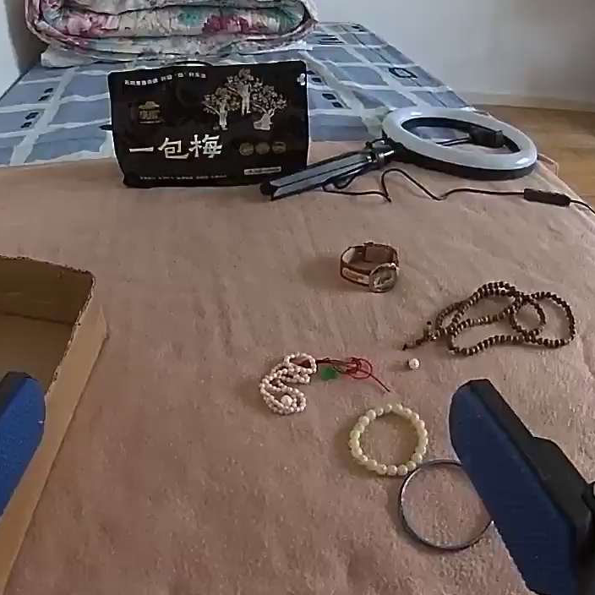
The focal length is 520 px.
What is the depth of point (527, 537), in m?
0.069
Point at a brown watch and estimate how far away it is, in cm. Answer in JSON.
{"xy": [368, 264], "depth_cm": 51.9}
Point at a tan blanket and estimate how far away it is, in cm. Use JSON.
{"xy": [209, 562], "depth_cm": 27.0}
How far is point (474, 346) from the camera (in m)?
0.408
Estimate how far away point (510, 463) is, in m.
0.080
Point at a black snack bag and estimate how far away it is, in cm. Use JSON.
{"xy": [195, 123], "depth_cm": 61.3}
